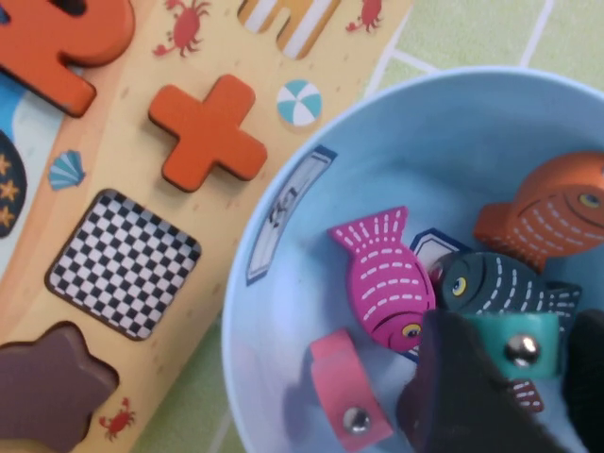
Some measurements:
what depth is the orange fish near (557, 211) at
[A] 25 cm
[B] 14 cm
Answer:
B
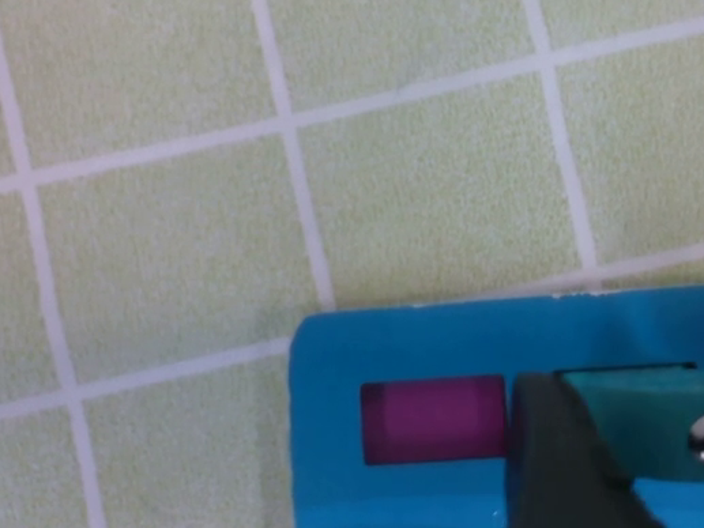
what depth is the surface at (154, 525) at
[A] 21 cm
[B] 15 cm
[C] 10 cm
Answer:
B
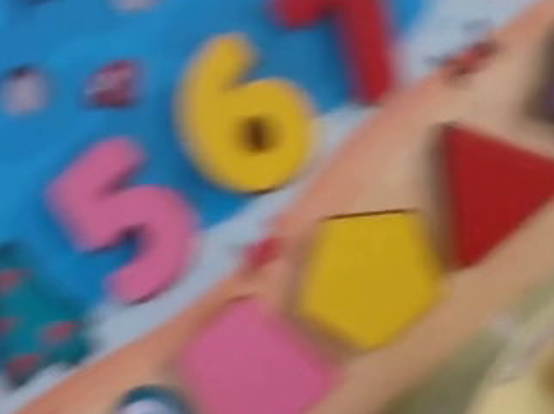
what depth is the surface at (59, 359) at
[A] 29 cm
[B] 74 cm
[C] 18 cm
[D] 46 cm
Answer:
A
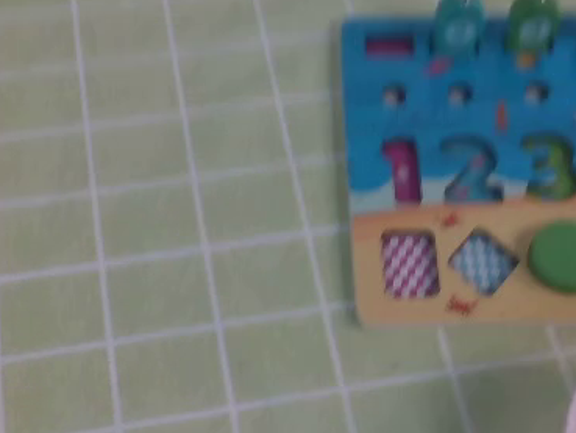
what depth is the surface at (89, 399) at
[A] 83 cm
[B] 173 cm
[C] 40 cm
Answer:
C
